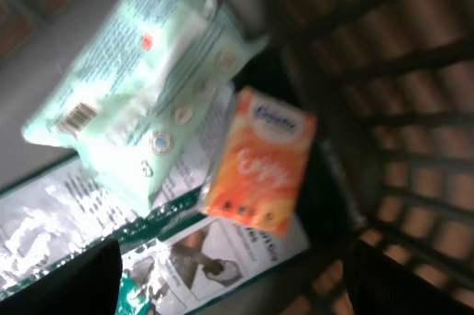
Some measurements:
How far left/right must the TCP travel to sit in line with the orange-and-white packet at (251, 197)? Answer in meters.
right by 0.012 metres
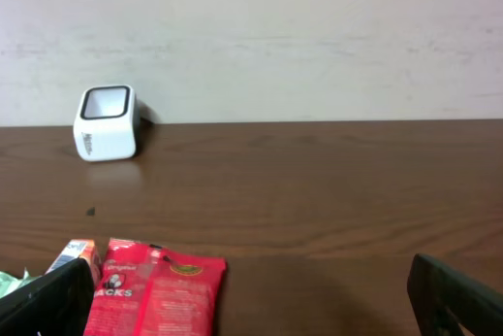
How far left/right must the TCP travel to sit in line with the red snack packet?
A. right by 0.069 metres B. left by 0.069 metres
B
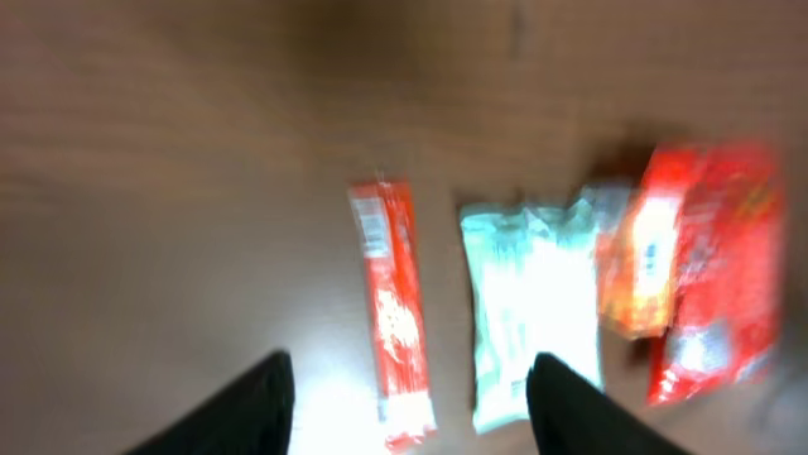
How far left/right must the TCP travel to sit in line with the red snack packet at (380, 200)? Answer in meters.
left by 0.015 metres
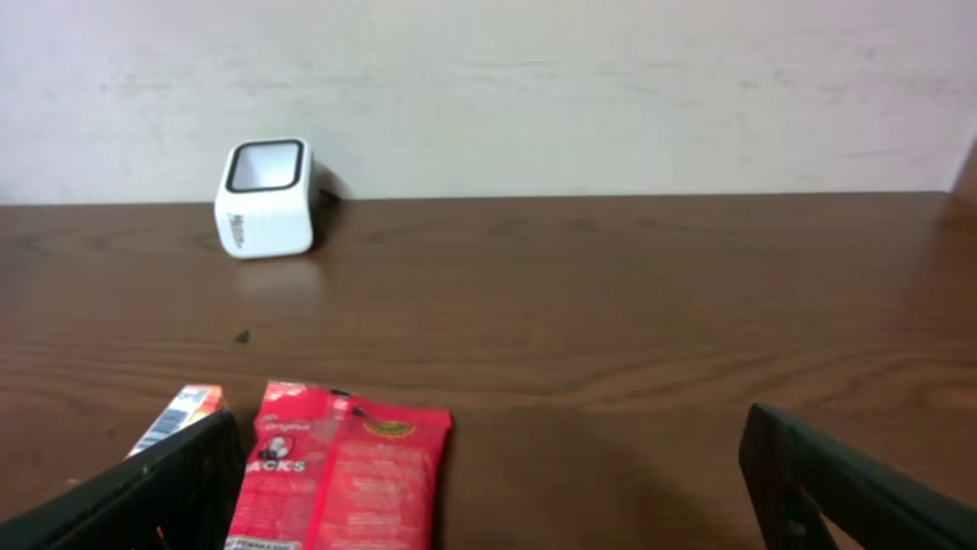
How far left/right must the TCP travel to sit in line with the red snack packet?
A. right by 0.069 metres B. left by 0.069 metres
B
